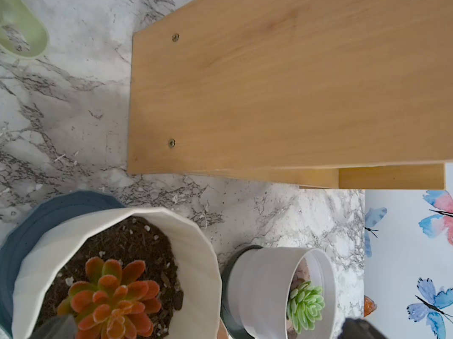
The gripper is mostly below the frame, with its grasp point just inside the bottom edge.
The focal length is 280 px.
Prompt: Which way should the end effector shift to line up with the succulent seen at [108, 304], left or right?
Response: Left

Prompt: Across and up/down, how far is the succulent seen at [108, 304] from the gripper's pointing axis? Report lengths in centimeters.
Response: Left by 6.5 centimeters, then down by 7.0 centimeters

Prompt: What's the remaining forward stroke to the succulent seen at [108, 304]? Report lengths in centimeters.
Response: 6.8 centimeters

